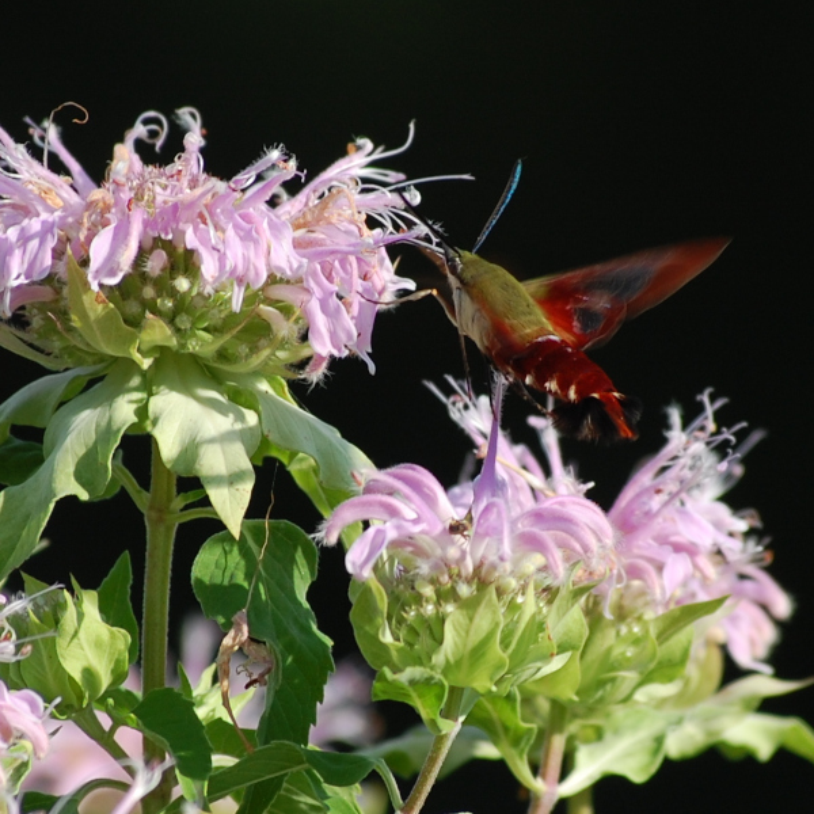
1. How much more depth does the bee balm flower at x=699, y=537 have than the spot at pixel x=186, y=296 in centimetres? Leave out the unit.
4
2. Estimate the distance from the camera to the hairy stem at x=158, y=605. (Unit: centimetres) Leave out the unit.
27
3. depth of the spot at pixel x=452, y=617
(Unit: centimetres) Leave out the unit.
26
